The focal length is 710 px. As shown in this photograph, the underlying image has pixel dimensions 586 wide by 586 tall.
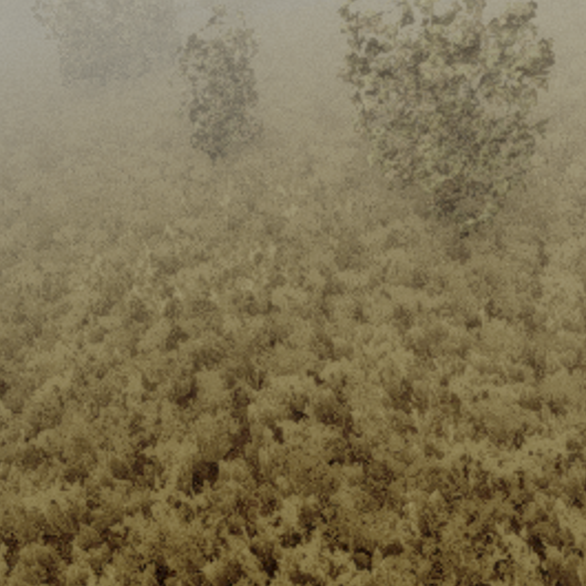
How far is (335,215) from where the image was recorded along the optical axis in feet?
42.3

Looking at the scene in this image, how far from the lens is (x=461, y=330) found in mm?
9433

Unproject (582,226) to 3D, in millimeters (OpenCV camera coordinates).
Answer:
(3907, -1019, 10996)

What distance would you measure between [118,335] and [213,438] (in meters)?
3.02

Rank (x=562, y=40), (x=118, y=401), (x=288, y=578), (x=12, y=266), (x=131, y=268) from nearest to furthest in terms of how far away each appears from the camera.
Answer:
(x=288, y=578), (x=118, y=401), (x=131, y=268), (x=12, y=266), (x=562, y=40)

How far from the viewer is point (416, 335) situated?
31.8 feet

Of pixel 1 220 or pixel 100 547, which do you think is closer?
pixel 100 547

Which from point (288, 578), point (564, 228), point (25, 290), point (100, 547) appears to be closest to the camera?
point (288, 578)

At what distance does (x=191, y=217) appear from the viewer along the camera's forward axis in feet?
47.3

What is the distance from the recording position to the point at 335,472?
7410 millimetres

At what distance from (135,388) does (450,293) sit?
4.27 meters

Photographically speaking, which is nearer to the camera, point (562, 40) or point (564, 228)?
point (564, 228)

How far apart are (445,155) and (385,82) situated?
4.80 ft

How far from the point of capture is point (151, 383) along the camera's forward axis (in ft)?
31.6

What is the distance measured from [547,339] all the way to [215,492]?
13.5 feet

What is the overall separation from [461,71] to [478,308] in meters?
3.10

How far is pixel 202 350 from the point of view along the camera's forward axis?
10157 mm

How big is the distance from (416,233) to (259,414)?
4.46m

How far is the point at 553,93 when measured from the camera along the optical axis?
15.9 meters

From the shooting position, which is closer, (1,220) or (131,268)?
(131,268)

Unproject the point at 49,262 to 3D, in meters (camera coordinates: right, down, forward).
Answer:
(-4.65, -0.58, 12.90)

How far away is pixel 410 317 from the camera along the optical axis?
9.86 m
